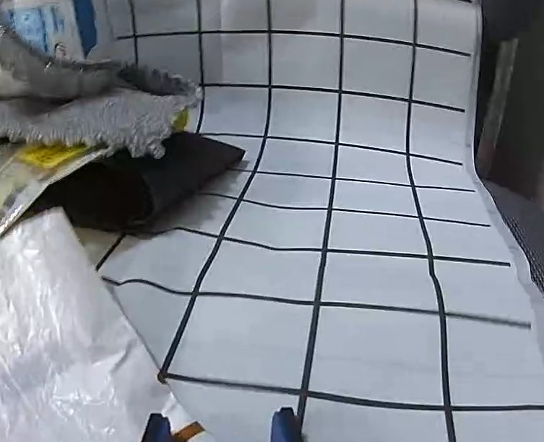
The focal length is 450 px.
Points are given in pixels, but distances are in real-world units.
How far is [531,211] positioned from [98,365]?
24.2cm

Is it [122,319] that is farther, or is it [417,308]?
[417,308]

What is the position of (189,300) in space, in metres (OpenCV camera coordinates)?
(-0.030, 0.029, 0.159)

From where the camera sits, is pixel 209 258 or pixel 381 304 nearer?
pixel 381 304

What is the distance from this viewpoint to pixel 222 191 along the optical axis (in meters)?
0.237

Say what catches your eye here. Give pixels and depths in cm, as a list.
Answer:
- black pouch (147, 183): 18.7 cm
- small blue-and-white carton (68, 13): 21.8 cm

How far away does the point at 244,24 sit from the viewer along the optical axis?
278 mm

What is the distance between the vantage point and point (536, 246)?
19.9 centimetres

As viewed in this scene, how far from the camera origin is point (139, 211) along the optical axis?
0.193m

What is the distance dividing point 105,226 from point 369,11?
0.684 feet

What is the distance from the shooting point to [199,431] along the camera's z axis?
111mm

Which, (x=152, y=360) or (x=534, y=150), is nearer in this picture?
(x=152, y=360)

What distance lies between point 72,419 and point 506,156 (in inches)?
19.62

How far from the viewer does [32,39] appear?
0.731ft

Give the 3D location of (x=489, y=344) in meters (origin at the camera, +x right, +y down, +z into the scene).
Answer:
(0.079, 0.040, 0.142)

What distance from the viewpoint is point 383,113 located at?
289 mm

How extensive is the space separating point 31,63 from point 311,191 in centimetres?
16.1

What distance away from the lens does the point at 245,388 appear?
12.6 cm
